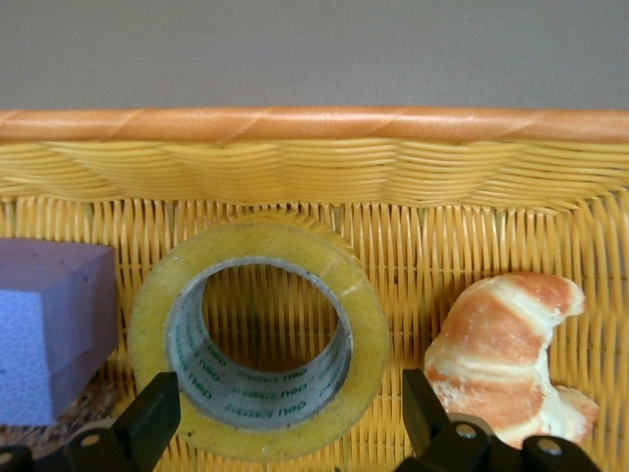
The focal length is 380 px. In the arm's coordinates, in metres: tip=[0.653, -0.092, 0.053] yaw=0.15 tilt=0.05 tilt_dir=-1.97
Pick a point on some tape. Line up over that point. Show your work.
Tape: pixel (246, 413)
Going straight down, the gripper lands at: (298, 331)
Offset right in the image: about -0.023 m
Offset up in the image: about -0.024 m
Image right, in the arm's axes = (cos(yaw), sin(yaw)) = (cos(0.15), sin(0.15)) = (0.989, 0.149)
Image up, in the arm's axes = (-sin(yaw), cos(yaw)) = (-0.149, 0.989)
Move = offset right * image right + offset up * image up = -0.023 * (0.989, 0.149) + (-0.024) * (-0.149, 0.989) = (-0.019, -0.027) m
New position = tip + move = (0.653, -0.092) + (-0.019, -0.027) = (0.634, -0.119) m
Distance to move = sqrt((-0.019)^2 + (-0.027)^2) = 0.033 m
Lined up to begin with (within 0.02 m)? 0.033 >= 0.02, so no
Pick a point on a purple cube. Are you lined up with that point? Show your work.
Purple cube: pixel (57, 285)
Going straight down, the gripper lands at: (298, 331)
Offset right in the image: about -0.097 m
Offset up in the image: about 0.041 m
Image right, in the arm's axes = (cos(yaw), sin(yaw)) = (cos(0.15), sin(0.15)) = (0.989, 0.149)
Image up, in the arm's axes = (-sin(yaw), cos(yaw)) = (-0.149, 0.989)
Move = offset right * image right + offset up * image up = -0.097 * (0.989, 0.149) + 0.041 * (-0.149, 0.989) = (-0.102, 0.026) m
New position = tip + move = (0.653, -0.092) + (-0.102, 0.026) = (0.551, -0.066) m
Distance to move = sqrt((-0.102)^2 + 0.026^2) = 0.105 m
Lined up (within 0.02 m)? 0.105 >= 0.02, so no
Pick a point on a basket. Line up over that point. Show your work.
Basket: pixel (446, 199)
Going straight down, the gripper lands at: (298, 331)
Offset right in the image: about 0.076 m
Offset up in the image: about 0.073 m
Image right, in the arm's axes = (cos(yaw), sin(yaw)) = (cos(0.15), sin(0.15)) = (0.989, 0.149)
Image up, in the arm's axes = (-sin(yaw), cos(yaw)) = (-0.149, 0.989)
Move = offset right * image right + offset up * image up = 0.076 * (0.989, 0.149) + 0.073 * (-0.149, 0.989) = (0.064, 0.084) m
New position = tip + move = (0.653, -0.092) + (0.064, 0.084) = (0.717, -0.008) m
Distance to move = sqrt(0.064^2 + 0.084^2) = 0.106 m
Lined up to begin with (within 0.02 m)? 0.106 >= 0.02, so no
